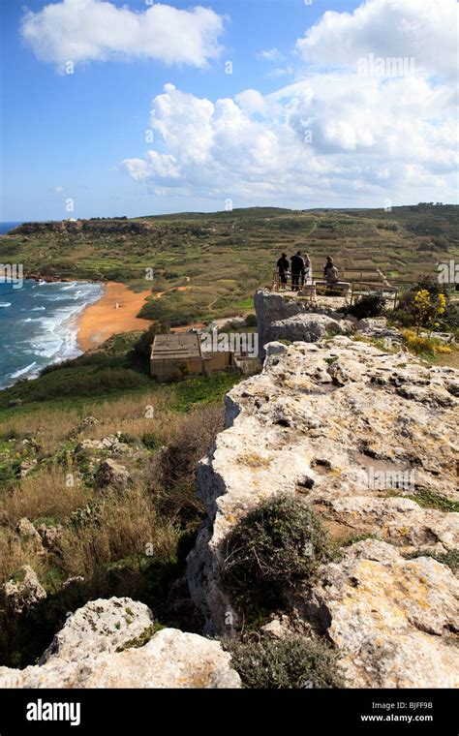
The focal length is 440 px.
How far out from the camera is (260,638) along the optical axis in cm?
365

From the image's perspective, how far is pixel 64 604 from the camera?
242 inches

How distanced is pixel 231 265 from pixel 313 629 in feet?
258

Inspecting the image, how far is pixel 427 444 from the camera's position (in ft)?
22.4

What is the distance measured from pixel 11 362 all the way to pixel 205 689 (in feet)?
139

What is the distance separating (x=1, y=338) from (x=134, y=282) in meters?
33.3

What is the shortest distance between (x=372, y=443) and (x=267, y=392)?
6.58 ft

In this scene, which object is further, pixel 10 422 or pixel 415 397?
pixel 10 422

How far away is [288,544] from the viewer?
162 inches

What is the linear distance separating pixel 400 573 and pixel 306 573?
918 mm

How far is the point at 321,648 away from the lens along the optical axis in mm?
3316

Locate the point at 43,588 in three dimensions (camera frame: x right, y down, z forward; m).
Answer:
(-2.77, 3.27, 6.53)

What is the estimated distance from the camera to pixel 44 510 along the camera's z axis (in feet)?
32.3

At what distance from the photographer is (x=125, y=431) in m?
16.0

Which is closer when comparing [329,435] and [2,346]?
[329,435]

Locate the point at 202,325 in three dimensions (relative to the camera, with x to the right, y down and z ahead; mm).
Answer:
(-2517, -3982, 41562)

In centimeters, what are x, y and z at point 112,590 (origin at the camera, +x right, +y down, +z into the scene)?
(-166, 316, 625)

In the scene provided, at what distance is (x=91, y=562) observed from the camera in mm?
6949

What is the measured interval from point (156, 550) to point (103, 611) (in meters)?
2.43

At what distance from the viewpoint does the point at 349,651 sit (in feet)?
11.3

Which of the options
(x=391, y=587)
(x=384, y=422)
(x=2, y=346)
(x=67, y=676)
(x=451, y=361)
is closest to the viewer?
(x=67, y=676)

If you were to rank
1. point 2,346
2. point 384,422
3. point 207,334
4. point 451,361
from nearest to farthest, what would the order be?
point 384,422, point 451,361, point 207,334, point 2,346

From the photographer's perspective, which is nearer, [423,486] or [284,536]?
[284,536]
